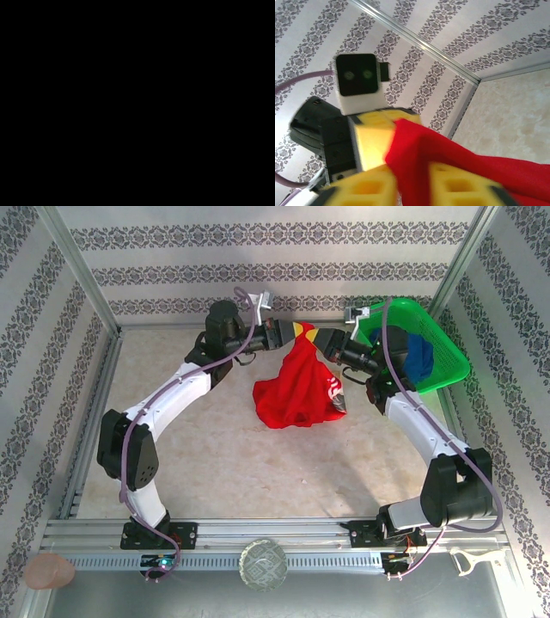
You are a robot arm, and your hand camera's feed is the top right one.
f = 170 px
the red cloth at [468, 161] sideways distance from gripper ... right 2.7 cm
